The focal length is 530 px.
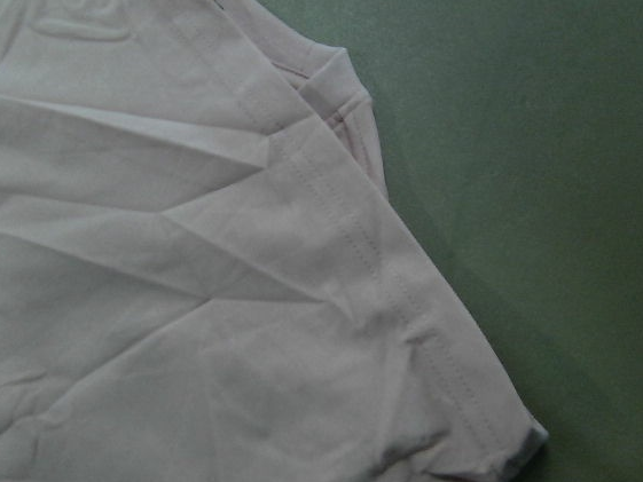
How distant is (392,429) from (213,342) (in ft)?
0.23

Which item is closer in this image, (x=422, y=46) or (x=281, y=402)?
(x=281, y=402)

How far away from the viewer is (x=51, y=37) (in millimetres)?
226

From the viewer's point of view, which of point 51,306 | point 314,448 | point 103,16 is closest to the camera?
point 314,448

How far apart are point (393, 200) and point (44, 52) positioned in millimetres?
161

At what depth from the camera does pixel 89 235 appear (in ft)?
0.67

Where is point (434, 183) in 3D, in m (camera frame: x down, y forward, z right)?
(-0.021, 0.191, 0.041)

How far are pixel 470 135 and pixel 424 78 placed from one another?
29 millimetres

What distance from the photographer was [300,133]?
0.657 feet

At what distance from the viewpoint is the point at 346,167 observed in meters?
0.20

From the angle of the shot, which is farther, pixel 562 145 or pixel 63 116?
pixel 63 116

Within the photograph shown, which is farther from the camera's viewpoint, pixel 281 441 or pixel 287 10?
pixel 287 10

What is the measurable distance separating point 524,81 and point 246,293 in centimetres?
12.8

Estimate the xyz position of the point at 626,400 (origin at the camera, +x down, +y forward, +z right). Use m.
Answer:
(0.051, 0.168, 0.098)

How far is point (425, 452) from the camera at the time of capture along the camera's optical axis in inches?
6.79

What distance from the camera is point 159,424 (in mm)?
187

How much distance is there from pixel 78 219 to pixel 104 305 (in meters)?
0.04

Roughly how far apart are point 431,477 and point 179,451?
86 millimetres

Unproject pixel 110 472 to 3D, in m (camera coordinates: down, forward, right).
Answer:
(0.081, 0.185, -0.074)

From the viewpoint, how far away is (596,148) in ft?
0.61

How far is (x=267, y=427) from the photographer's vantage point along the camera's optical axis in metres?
0.18

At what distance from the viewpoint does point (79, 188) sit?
210mm

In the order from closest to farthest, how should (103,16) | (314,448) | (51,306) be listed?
(314,448)
(51,306)
(103,16)
